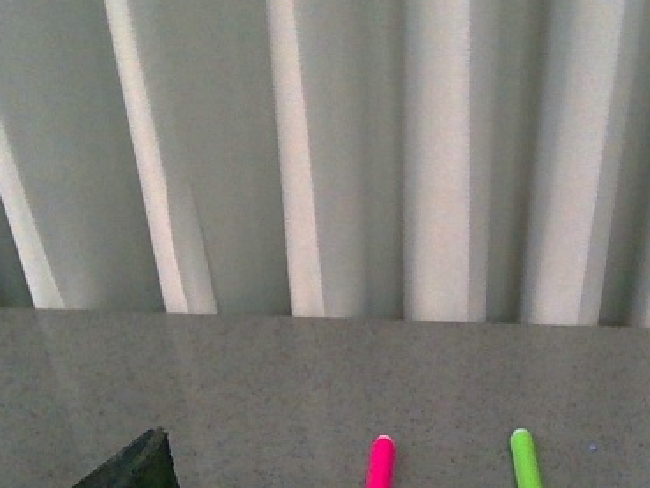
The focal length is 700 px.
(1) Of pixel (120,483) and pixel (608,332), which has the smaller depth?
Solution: pixel (120,483)
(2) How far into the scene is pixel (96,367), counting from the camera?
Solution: roughly 611mm
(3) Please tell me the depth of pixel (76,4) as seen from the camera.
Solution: roughly 602mm
